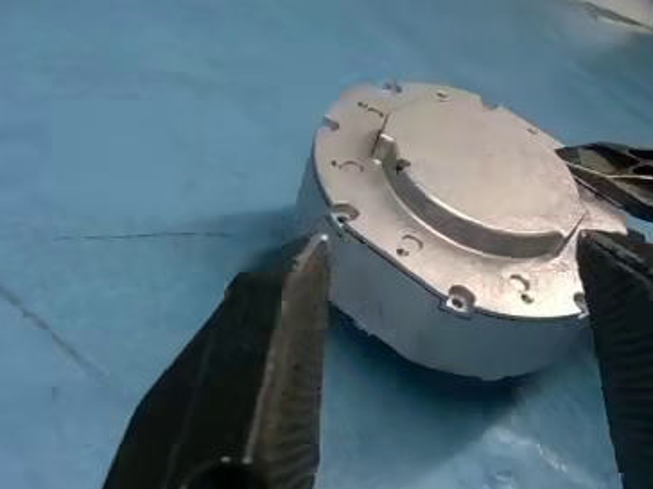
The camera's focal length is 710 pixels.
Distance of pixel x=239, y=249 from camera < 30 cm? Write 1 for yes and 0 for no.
1

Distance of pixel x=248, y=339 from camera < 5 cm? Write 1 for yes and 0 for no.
0

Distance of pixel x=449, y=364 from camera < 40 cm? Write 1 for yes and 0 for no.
1

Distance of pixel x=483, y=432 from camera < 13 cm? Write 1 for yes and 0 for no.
0

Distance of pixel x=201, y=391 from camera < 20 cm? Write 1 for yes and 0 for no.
1

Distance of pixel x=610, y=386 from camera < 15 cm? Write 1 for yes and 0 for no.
1

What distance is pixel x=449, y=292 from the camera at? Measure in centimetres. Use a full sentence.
The distance between the camera and pixel x=449, y=292 comes out to 17.3 cm.

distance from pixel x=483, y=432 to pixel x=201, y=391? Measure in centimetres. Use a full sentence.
The distance of pixel x=483, y=432 from pixel x=201, y=391 is about 14.7 cm.

